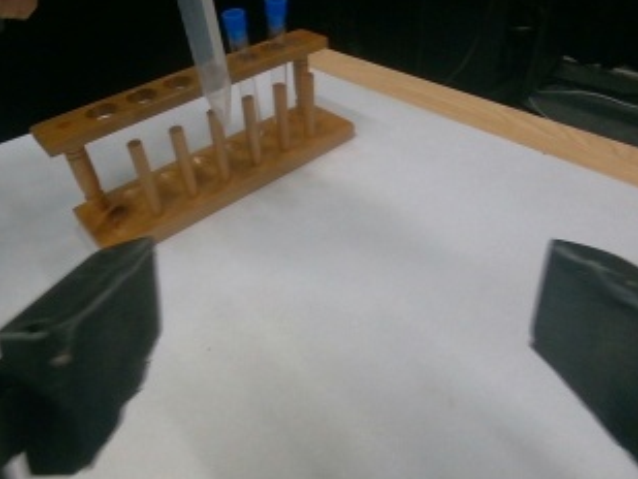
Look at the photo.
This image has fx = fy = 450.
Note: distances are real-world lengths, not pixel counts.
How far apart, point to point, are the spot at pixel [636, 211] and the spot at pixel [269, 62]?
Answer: roughly 12 in
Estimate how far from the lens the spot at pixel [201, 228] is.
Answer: Around 13 in.
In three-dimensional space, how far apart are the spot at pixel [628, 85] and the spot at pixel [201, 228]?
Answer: Approximately 82 in.
